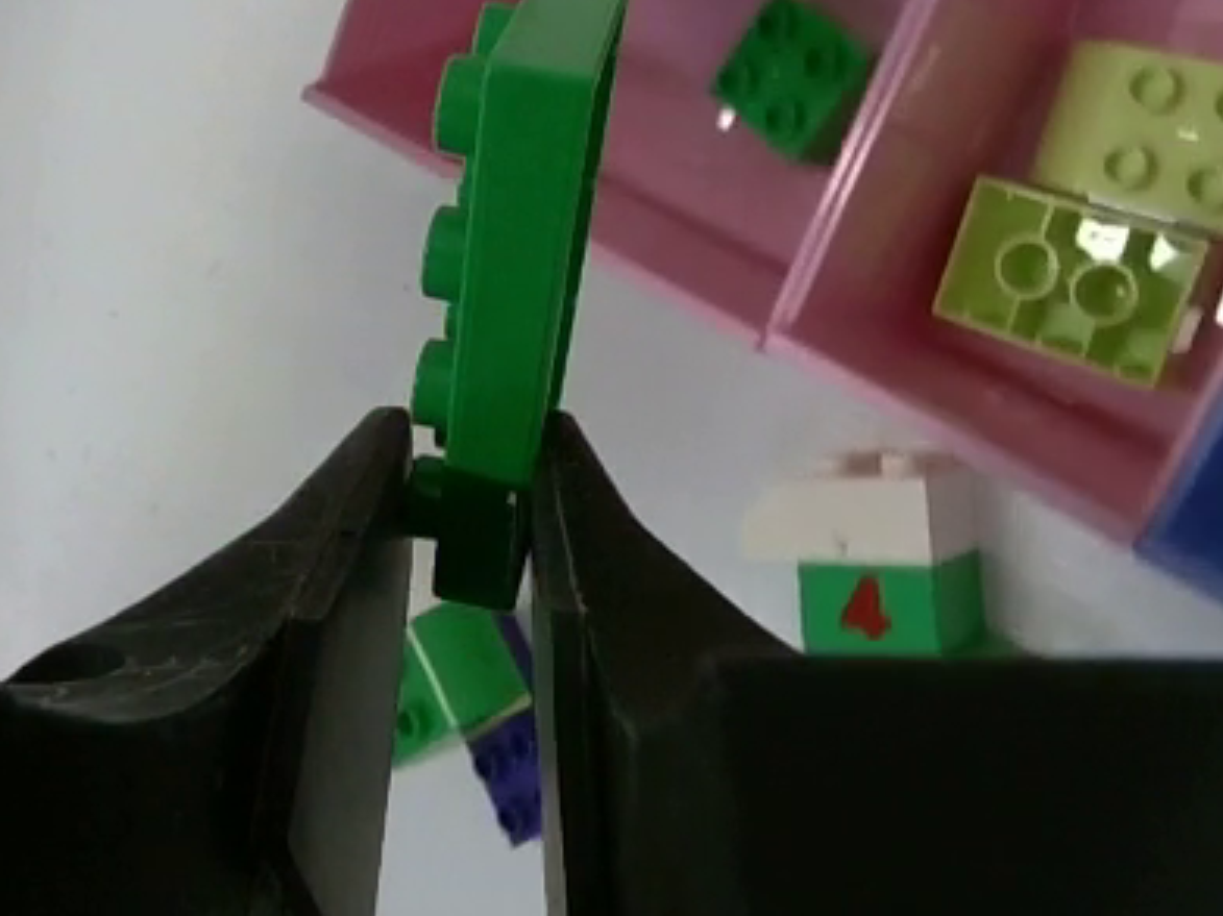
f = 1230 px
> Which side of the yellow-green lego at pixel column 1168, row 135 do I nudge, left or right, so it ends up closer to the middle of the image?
right
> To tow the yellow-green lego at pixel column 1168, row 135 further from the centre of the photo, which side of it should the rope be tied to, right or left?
right
